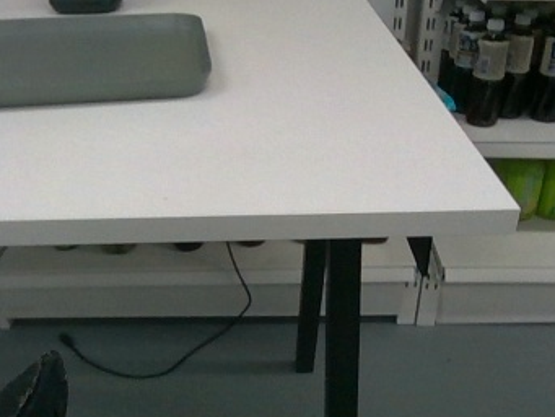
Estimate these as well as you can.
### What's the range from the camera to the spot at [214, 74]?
The depth is 26.5in.

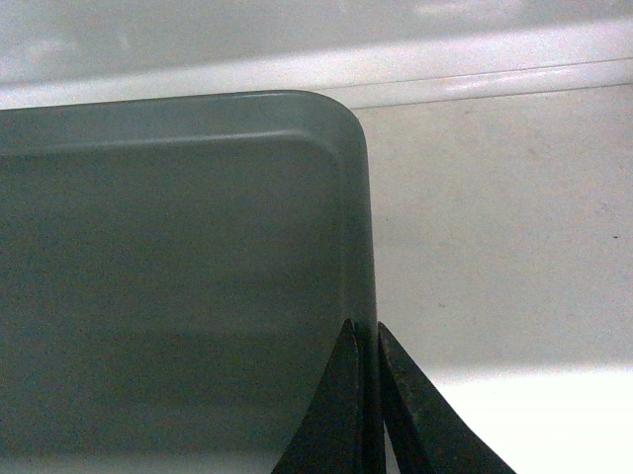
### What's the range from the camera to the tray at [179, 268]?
The depth is 5.0in.

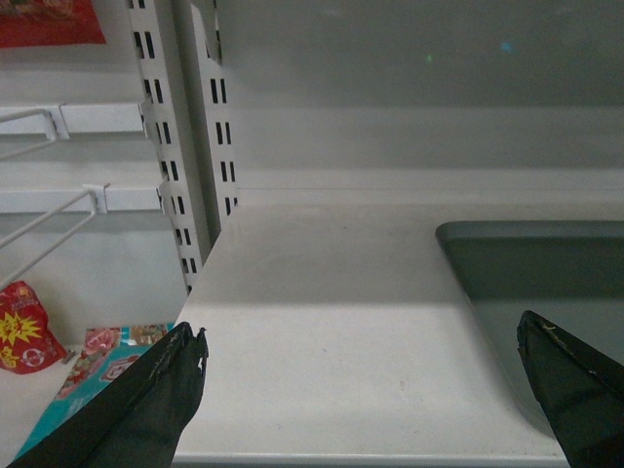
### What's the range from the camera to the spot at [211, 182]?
The depth is 20.8in.

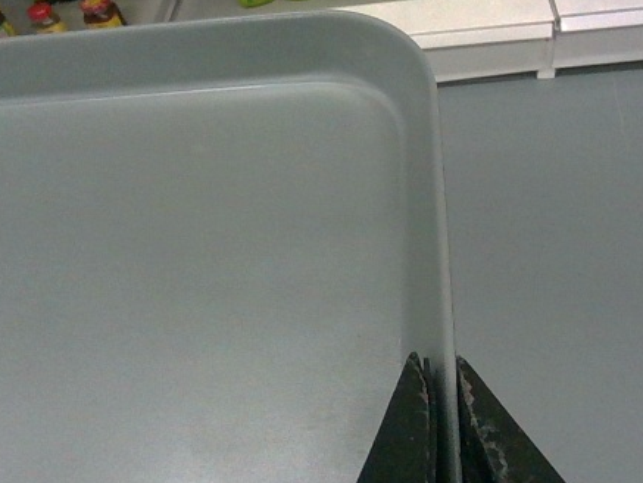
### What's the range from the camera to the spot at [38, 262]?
The depth is 5.4in.

